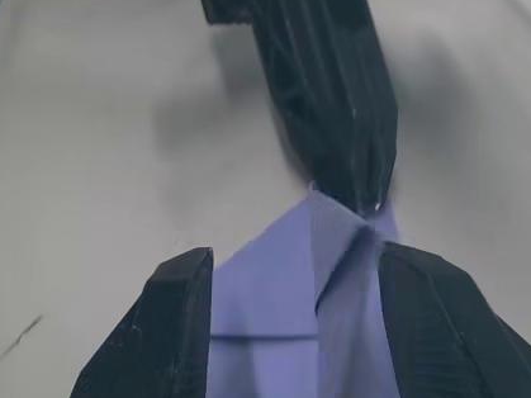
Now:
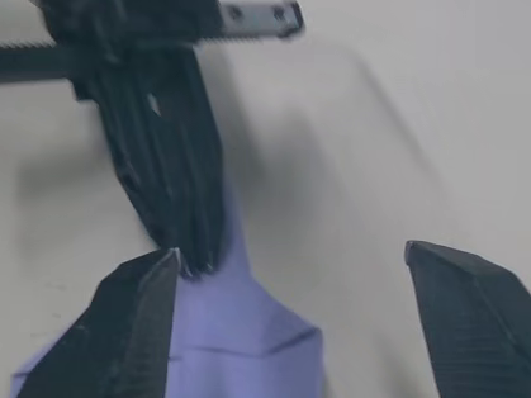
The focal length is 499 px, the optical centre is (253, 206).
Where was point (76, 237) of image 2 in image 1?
[224, 180]
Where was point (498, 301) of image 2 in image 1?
on the gripper
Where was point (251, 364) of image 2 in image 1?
hidden
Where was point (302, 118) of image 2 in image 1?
[449, 50]
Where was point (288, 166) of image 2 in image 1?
[443, 102]
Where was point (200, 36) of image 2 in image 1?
out of view
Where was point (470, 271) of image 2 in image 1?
on the gripper
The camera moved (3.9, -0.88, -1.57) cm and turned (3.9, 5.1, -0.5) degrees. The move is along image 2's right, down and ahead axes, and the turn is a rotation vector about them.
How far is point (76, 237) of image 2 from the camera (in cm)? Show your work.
In image 1: (224, 180)
Lens distortion: small
Corrected for the turn = (224, 180) rotated by (-3.9, -5.1, 0.5) degrees = (179, 213)
Parallax in x = 179 - 76 = 103 px
Pixels from centre = 179 - 253 = -74 px
Depth = (focal length × move right - pixels from centre × move ahead) / parallax = (499 × 3.9 - (-74) × (-1.57)) / 103 = (1946.1 - 116.18) / 103 = 1829.92 / 103 = 17.8 cm
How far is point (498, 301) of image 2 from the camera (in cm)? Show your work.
In image 1: it moves with the camera, so can't triangulate
Depth ≈ 6.9 cm
